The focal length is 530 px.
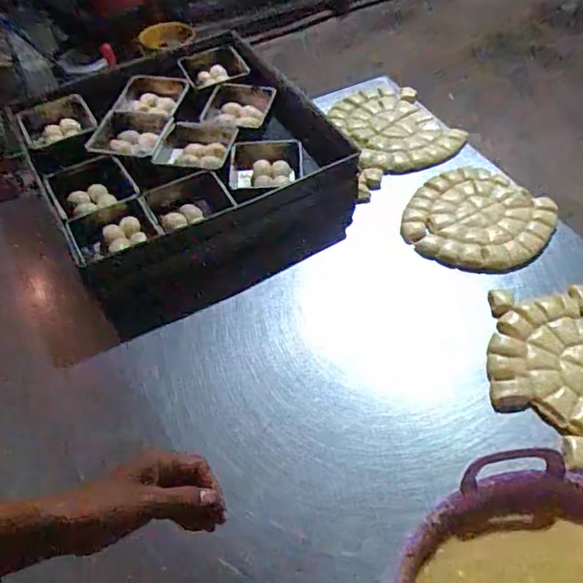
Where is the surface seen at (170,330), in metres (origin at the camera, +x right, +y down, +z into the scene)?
(-0.169, 0.055, 0.740)

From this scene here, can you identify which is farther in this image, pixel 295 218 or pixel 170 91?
pixel 170 91

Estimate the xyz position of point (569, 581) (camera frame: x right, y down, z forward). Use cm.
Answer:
(24.3, 25.3, 45.9)

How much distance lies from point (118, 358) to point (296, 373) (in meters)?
0.242

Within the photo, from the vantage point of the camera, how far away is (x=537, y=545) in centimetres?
47.7

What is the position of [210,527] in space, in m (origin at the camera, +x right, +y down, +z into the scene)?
(-0.075, 0.218, 0.488)

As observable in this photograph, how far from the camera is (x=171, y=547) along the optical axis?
22.26 inches

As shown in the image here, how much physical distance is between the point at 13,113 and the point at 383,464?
0.829m

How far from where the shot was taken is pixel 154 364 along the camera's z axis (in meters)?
0.712

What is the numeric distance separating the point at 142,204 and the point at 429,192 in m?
0.457

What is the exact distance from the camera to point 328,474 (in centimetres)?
62.0

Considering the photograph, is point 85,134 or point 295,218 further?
point 85,134

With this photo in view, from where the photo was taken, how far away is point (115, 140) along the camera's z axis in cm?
89.0

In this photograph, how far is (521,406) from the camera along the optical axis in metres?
0.646

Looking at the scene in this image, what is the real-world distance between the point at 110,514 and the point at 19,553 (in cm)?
8.1

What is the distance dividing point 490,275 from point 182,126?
0.556 metres

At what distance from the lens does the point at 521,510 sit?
0.496 m

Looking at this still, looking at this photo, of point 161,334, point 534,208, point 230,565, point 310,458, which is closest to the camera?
point 230,565

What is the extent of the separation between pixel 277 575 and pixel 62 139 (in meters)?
0.760

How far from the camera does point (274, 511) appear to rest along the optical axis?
0.591m

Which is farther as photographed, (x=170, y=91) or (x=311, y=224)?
(x=170, y=91)

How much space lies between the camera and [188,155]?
0.871 m

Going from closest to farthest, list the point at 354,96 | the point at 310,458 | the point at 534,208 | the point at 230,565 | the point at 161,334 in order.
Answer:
the point at 230,565, the point at 310,458, the point at 161,334, the point at 534,208, the point at 354,96
